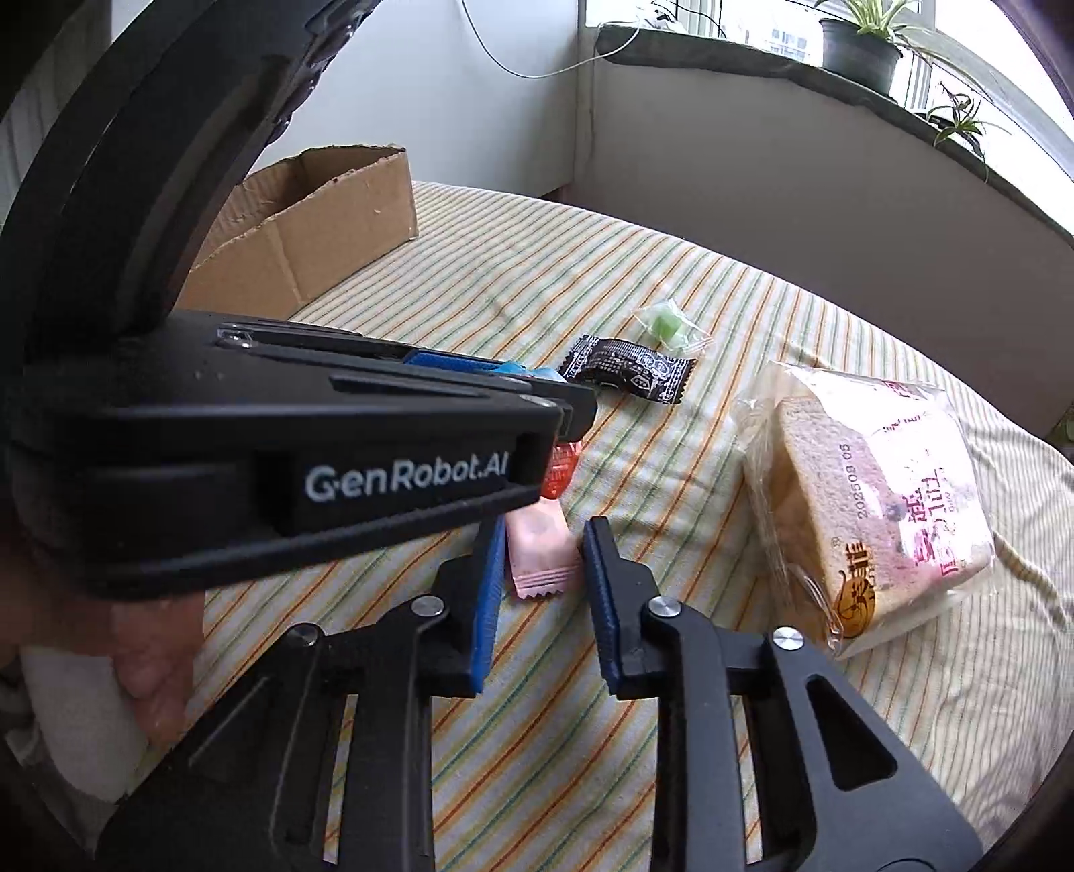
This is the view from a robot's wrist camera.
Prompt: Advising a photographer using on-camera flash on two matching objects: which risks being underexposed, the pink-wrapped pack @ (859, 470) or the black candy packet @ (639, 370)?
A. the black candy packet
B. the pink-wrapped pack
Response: A

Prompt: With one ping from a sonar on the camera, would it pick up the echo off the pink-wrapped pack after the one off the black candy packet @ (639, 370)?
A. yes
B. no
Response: B

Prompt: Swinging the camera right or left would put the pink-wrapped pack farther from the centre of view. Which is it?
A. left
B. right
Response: A

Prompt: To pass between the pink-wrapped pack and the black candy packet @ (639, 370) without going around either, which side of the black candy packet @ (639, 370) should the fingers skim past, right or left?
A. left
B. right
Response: B

